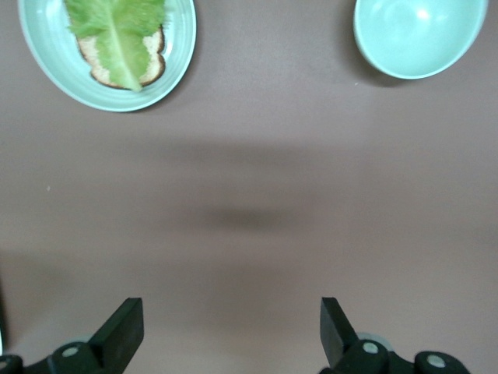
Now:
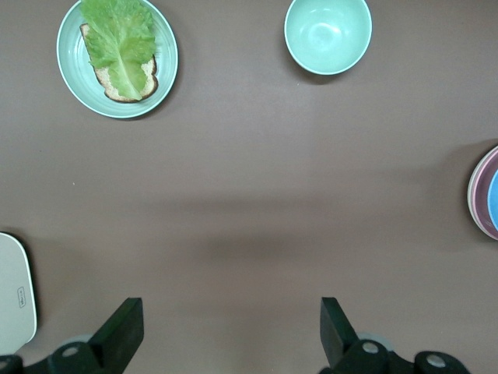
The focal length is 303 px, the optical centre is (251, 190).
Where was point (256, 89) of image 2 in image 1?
[299, 86]
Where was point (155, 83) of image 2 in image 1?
[161, 66]
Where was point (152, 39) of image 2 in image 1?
[160, 1]
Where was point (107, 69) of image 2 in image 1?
[94, 40]
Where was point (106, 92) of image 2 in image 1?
[92, 72]
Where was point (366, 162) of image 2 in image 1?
[428, 193]
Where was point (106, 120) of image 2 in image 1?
[92, 112]
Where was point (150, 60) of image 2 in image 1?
[156, 32]
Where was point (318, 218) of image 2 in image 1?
[356, 255]
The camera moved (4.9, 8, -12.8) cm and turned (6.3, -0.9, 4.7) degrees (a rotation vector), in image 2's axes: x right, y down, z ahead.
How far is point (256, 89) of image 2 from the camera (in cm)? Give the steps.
In image 1: (299, 86)
Lens distortion: small
With the camera's turn undone = (299, 86) rotated by (-6.3, 0.9, -4.7) degrees = (295, 118)
Shift in x = 295 - 256 = 39 px
Pixels from centre = 295 - 251 = 44 px
Depth = (focal length * move right - pixels from centre * move ahead) / shift = (303 * 4.9 - 44 * (-12.8)) / 39 = (1484.7 - (-563.2)) / 39 = 2047.9 / 39 = 52.5 cm
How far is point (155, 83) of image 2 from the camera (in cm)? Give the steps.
In image 1: (161, 66)
Lens distortion: small
With the camera's turn undone = (161, 66) rotated by (-6.3, 0.9, -4.7) degrees = (161, 111)
Shift in y = 111 - 83 = 28 px
Pixels from centre = 111 - 190 = -79 px
Depth = (focal length * move down - pixels from centre * move ahead) / shift = (303 * 8 - (-79) * (-12.8)) / 28 = (2424 - 1011.2) / 28 = 1412.8 / 28 = 50.5 cm
